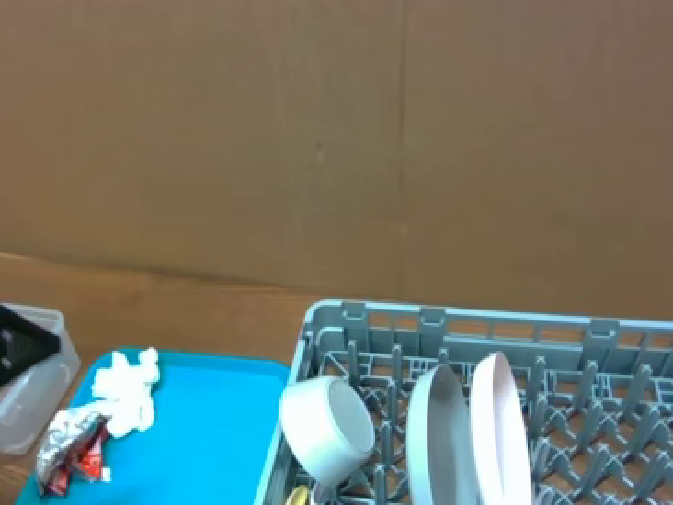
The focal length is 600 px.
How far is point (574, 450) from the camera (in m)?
0.655
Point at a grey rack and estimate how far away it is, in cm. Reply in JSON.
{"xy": [668, 452], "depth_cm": 63.4}
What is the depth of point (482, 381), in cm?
51.3
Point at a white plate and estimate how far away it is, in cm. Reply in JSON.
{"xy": [431, 432], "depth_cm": 52.0}
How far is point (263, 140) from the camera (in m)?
0.743
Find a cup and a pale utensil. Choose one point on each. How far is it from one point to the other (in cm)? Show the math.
Cup: at (324, 419), depth ≈ 58.8 cm
Pale utensil: at (296, 502), depth ≈ 63.2 cm
Offset in the image plane ≈ 9.8 cm
Depth offset = 63.2 − 58.8 = 4.4 cm
Total distance = √(offset in the image plane² + depth offset²) = √(9.8² + 4.4²) = 10.7 cm
